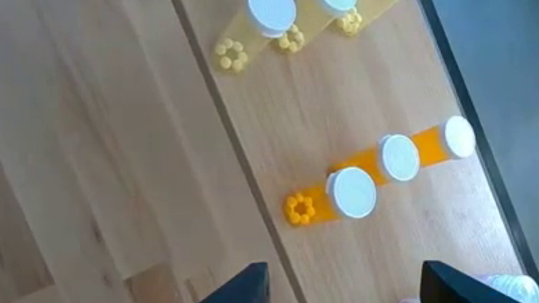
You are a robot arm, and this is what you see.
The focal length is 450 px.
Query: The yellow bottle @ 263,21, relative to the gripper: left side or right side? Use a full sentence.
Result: To bring the tool in line with the yellow bottle @ 263,21, nudge it left.
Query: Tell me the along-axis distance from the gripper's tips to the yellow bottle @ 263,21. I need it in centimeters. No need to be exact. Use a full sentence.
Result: Along the tool axis, the yellow bottle @ 263,21 sits beyond the tool tip by 14 cm.
